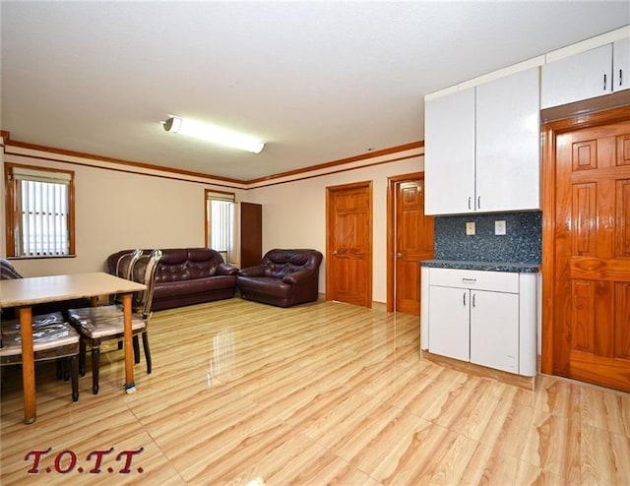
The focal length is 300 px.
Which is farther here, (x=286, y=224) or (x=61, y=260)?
(x=286, y=224)

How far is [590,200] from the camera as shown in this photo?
2215 millimetres

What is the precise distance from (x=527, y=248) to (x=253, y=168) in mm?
4563

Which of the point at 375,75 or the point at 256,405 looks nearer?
the point at 256,405

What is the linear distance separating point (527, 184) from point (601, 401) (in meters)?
1.55

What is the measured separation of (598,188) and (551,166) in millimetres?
335

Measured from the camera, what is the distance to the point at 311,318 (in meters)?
4.18

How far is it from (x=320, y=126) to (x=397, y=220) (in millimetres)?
1872

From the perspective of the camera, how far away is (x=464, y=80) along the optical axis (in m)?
2.50

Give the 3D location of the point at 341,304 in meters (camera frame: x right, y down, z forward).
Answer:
(0.44, 1.04, 5.04)

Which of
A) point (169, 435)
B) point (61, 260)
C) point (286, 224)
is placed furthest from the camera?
point (286, 224)

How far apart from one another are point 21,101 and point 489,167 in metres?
4.34

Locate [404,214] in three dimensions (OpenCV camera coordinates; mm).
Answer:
(1330, -419, 4457)

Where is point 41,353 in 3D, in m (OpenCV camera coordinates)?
(-1.72, 0.70, 1.88)

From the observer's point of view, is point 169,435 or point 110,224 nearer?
point 169,435

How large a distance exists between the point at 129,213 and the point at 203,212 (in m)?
1.34

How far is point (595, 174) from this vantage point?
2193mm

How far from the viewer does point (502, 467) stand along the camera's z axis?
4.74 feet

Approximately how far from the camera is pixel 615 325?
214 centimetres

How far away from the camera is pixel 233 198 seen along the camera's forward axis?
6.75 meters

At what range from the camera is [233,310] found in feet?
15.2

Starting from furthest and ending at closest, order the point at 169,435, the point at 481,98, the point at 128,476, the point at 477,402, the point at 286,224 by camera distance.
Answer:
the point at 286,224 > the point at 481,98 > the point at 477,402 > the point at 169,435 > the point at 128,476

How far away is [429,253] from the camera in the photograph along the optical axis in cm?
420
